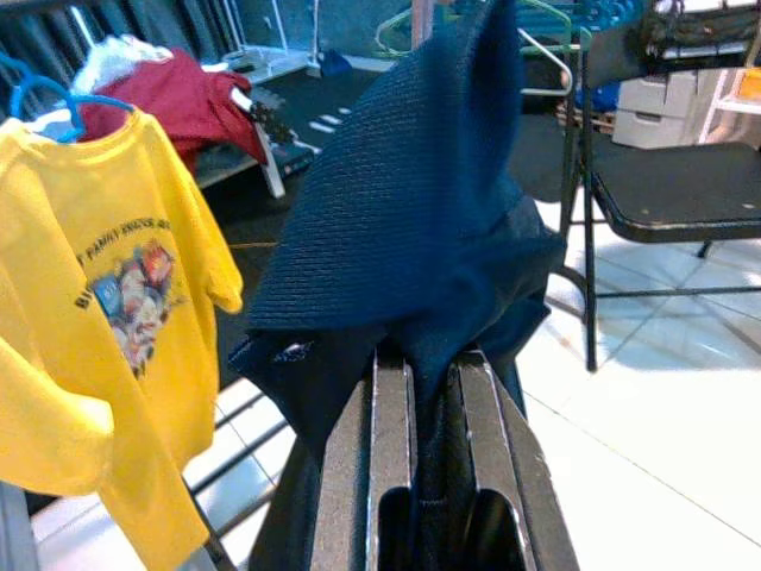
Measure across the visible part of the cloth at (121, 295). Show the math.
Real span ≈ 46.1 cm
Opposite edges: (121, 127), (121, 526)
Span in pixels = 526 - 127 = 399 px
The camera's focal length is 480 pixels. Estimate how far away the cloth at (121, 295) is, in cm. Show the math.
Depth = focal length · real span / span in pixels = 480 · 46.1 / 399 = 55.5 cm
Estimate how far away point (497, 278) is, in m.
0.105
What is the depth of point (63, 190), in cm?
45.4
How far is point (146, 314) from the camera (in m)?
0.603
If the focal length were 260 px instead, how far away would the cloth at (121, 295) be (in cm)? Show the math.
Depth = focal length · real span / span in pixels = 260 · 46.1 / 399 = 30.0 cm
